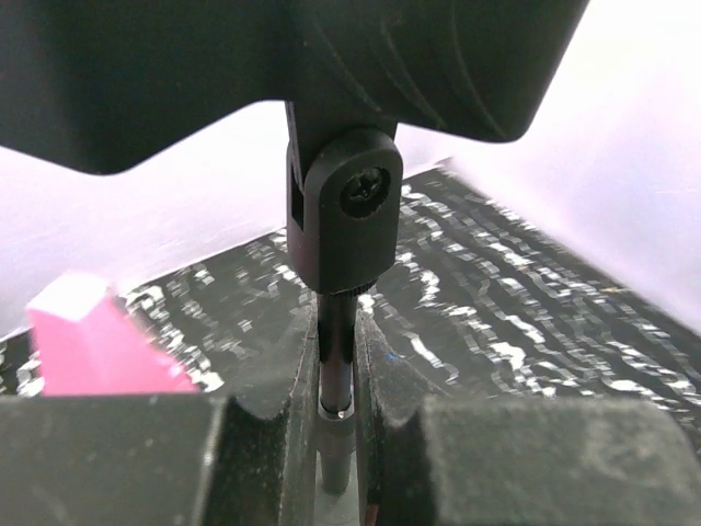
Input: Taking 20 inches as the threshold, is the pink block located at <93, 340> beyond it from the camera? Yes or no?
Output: no
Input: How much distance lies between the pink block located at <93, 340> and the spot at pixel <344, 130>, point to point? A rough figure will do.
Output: 11 inches
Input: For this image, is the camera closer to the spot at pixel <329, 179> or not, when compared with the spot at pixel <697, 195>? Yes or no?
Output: yes
